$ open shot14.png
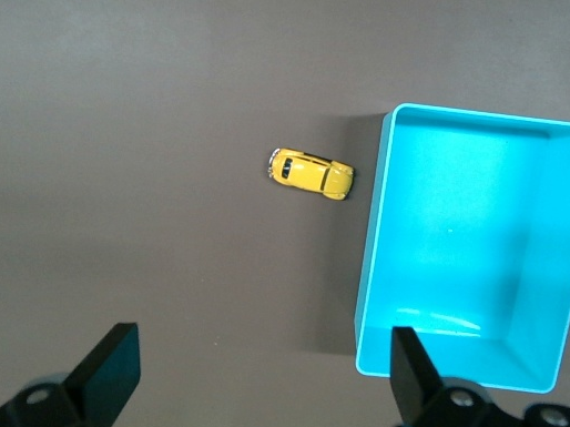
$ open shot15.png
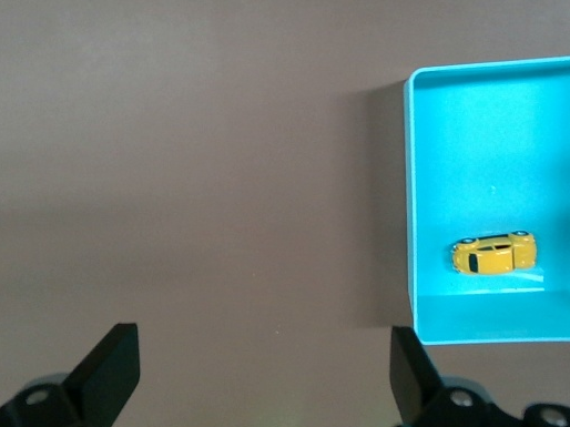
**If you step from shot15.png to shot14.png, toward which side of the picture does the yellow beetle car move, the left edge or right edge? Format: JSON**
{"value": "left edge"}

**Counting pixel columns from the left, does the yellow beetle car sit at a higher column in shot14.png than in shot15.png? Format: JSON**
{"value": "no"}

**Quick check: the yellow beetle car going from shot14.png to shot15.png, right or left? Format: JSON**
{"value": "right"}

